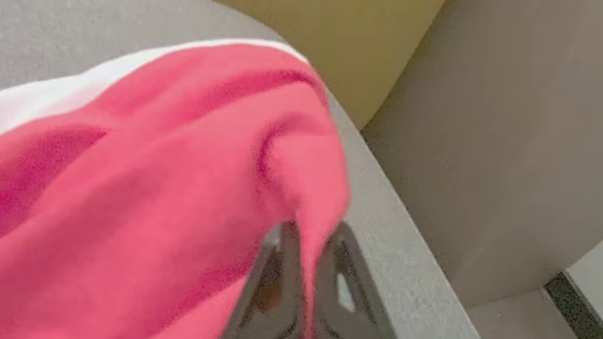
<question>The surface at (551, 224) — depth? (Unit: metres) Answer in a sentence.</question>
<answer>The surface at (551, 224) lies at roughly 0.61 m from the camera.</answer>
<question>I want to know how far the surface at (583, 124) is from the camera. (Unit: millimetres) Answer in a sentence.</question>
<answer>The range from the camera to the surface at (583, 124) is 481 mm.</answer>
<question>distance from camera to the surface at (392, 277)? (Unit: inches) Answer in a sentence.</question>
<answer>The surface at (392, 277) sits 10 in from the camera.</answer>
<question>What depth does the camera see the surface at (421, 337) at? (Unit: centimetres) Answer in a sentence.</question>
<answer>The depth of the surface at (421, 337) is 23 cm.</answer>
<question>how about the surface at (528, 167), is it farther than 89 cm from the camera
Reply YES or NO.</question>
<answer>NO</answer>
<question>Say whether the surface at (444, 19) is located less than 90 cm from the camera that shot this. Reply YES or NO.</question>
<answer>YES</answer>
